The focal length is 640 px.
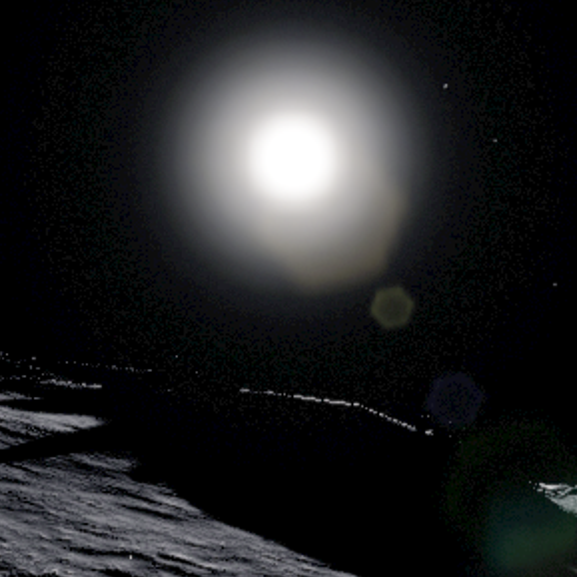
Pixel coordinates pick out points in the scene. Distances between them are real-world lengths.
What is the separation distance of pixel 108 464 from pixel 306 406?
17415 mm

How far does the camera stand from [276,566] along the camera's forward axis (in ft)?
33.1

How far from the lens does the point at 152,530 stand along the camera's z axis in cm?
1085

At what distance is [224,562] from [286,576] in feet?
3.13

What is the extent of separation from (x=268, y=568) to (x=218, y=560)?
2.55 ft

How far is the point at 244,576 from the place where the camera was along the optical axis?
30.0ft

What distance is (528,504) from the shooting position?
30.7m

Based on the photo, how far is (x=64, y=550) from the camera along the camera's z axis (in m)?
8.78

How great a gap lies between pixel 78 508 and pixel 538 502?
27884mm

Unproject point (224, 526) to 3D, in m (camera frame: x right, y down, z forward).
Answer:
(-1.12, 4.64, 12.34)

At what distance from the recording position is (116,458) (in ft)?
59.6

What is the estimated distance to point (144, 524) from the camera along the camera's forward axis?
11165 millimetres

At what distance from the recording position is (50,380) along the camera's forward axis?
4309 centimetres

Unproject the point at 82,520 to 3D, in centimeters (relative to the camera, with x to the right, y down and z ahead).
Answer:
(-309, 373, 1057)

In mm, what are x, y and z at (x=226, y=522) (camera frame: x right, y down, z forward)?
(-1123, 4720, 12756)

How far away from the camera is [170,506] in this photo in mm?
13212
